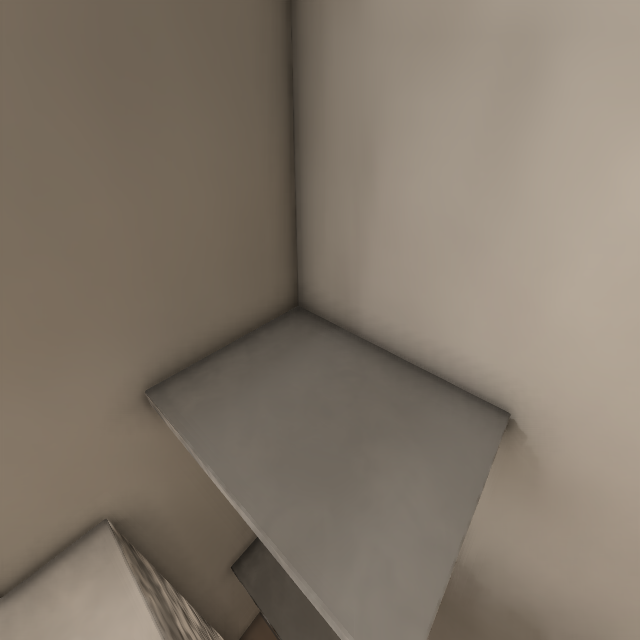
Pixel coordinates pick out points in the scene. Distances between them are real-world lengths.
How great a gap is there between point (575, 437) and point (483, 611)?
371mm

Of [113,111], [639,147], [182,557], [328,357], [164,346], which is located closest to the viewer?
[639,147]

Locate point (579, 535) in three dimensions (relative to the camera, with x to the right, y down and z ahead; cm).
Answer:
(23.2, 19.3, 25.6)

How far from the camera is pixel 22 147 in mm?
150

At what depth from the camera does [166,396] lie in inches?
10.08

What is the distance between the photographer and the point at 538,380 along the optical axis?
0.222 meters

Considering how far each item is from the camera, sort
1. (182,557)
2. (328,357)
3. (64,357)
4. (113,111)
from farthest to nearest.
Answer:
(182,557) > (328,357) > (64,357) > (113,111)

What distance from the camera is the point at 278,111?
0.829ft

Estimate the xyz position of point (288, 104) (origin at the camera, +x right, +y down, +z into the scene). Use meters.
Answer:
(-0.028, -0.194, 0.258)

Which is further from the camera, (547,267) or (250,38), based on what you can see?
(250,38)

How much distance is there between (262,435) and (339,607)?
112mm

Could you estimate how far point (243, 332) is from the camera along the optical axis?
1.074 ft

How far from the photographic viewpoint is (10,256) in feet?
0.534

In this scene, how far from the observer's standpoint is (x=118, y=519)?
0.971 feet

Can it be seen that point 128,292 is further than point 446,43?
Yes

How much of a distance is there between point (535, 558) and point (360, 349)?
28.5 centimetres

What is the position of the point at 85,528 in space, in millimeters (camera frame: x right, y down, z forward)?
(-222, 197, 270)

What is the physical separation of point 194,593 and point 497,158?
2.346ft

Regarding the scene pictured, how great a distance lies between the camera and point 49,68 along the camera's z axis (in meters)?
0.147

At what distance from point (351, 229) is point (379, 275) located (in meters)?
0.052

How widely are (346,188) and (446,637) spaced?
0.766 meters

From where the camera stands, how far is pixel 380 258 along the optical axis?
10.61 inches

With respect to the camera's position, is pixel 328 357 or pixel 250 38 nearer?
pixel 250 38
